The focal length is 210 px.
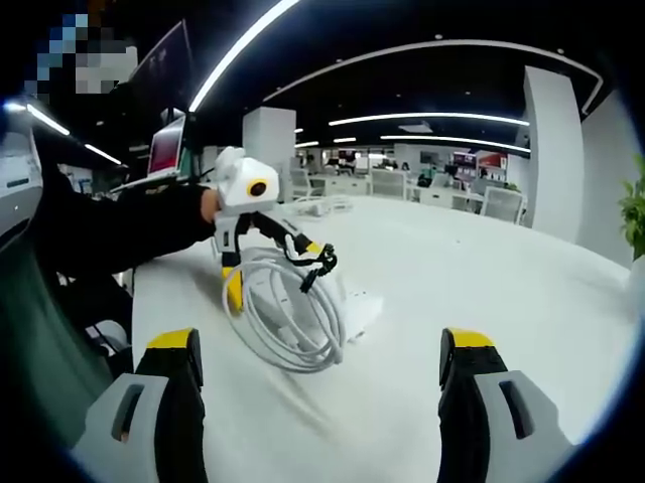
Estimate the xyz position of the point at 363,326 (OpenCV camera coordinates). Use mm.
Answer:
(42, 86, 199)

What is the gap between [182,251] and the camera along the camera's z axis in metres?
0.364

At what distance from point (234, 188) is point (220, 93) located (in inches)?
186.79

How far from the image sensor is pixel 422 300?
247mm

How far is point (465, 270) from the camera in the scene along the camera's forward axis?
0.343 metres

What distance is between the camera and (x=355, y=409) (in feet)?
0.355

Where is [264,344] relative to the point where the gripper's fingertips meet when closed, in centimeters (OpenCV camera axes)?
(-5.9, 3.3, 3.3)

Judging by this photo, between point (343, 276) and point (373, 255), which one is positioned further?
point (373, 255)

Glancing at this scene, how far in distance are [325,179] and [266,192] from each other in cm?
319.6

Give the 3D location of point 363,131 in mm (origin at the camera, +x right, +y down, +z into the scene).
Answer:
(1066, -2770, 4801)

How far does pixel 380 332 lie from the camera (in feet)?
0.622

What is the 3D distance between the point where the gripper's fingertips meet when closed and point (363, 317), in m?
0.097

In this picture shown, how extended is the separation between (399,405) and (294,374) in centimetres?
8.1

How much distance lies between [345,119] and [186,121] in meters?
4.791

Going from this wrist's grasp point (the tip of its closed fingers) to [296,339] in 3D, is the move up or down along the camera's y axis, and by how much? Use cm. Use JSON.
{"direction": "down", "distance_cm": 3.2}

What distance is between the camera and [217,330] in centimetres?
17.6

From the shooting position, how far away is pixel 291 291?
199 millimetres

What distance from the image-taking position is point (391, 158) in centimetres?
478.7

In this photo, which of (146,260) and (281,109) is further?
(281,109)

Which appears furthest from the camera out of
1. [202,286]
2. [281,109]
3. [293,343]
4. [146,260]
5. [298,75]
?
[281,109]

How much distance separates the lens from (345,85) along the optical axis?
326.0cm

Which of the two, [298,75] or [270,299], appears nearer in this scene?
[270,299]

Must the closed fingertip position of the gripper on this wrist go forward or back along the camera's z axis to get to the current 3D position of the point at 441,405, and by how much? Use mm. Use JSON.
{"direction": "back", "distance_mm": 69}

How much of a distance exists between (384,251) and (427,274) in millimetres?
108

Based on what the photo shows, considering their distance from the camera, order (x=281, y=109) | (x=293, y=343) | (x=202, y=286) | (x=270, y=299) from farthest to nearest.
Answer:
(x=281, y=109) → (x=202, y=286) → (x=270, y=299) → (x=293, y=343)

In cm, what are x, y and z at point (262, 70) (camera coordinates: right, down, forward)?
(-100.0, -291.7, 268.5)

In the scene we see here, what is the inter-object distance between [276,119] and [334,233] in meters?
5.172
